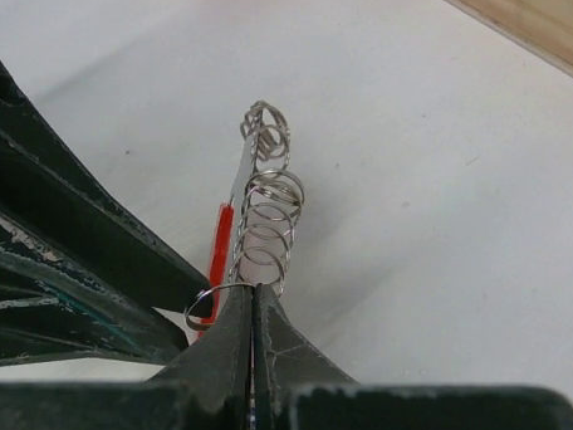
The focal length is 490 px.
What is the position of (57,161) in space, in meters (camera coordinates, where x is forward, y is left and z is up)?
(0.125, 0.060, 0.014)

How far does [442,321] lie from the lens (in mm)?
226

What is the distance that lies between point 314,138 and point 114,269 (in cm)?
17.3

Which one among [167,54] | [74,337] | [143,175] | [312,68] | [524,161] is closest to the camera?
[74,337]

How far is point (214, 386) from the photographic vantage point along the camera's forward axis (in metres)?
0.07

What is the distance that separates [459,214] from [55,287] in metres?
0.20

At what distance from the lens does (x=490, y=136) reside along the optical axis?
0.888 ft

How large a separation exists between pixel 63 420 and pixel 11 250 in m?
0.09

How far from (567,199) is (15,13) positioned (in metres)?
0.40

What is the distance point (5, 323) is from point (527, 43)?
0.30 m

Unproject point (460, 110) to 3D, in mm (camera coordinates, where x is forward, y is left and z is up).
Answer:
(281, -97, 58)

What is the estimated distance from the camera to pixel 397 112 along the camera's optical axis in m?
0.29

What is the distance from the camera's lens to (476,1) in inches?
11.97

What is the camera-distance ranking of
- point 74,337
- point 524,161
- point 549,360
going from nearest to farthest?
point 74,337 < point 549,360 < point 524,161

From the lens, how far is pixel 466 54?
0.984 ft

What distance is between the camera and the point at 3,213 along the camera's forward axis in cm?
11.3

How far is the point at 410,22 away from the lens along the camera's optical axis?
12.52 inches

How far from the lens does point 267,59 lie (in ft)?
1.05

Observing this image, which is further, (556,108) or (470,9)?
(470,9)

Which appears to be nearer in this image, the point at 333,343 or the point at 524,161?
the point at 333,343

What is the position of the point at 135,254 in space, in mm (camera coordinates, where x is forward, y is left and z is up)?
(132, 41, -11)

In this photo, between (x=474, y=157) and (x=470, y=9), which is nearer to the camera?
(x=474, y=157)

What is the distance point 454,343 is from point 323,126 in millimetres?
138
